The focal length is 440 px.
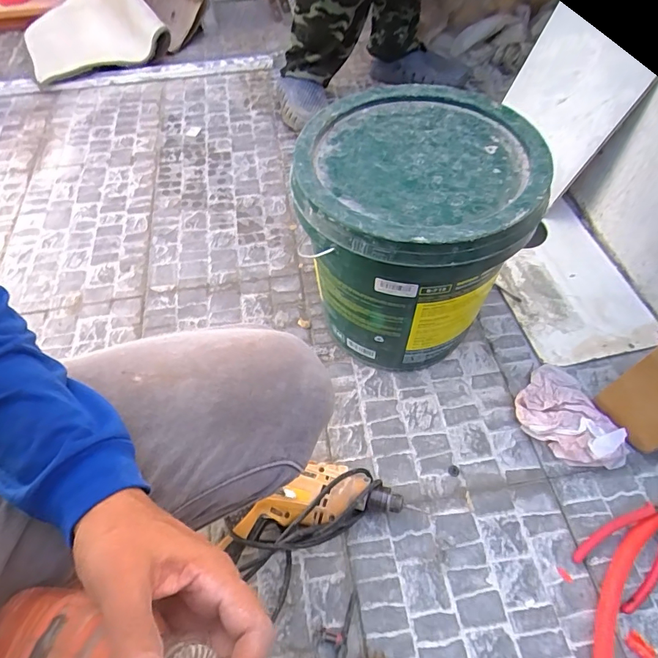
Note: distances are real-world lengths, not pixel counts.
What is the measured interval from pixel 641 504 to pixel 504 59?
1.191 meters

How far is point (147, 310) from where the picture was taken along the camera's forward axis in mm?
820

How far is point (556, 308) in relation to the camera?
0.781 m

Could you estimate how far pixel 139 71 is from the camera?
1.283 metres

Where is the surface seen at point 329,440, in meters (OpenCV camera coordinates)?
(0.000, 0.172, 0.673)

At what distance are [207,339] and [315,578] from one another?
379 millimetres

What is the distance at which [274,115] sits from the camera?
1.156 m

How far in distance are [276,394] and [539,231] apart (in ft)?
2.392

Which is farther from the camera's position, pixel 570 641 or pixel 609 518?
pixel 609 518

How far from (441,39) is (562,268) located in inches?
35.60

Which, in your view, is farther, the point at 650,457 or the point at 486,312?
the point at 486,312

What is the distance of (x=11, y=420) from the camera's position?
0.265m

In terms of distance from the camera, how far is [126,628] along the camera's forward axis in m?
0.196

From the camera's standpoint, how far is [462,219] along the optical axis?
467 mm

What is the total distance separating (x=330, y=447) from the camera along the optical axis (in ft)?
2.186

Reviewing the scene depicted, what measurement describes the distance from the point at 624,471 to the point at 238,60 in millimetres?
1428

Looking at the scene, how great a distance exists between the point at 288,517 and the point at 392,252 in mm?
362

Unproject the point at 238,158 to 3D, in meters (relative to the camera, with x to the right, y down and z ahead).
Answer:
(-0.224, -0.421, 1.073)

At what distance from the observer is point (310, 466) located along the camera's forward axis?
22.99 inches

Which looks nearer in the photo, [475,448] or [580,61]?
[475,448]

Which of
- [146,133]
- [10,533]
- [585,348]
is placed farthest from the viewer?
[146,133]

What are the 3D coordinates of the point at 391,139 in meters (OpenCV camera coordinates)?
(0.081, -0.246, 0.564)

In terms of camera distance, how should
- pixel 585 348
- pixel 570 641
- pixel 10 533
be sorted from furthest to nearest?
pixel 585 348
pixel 570 641
pixel 10 533
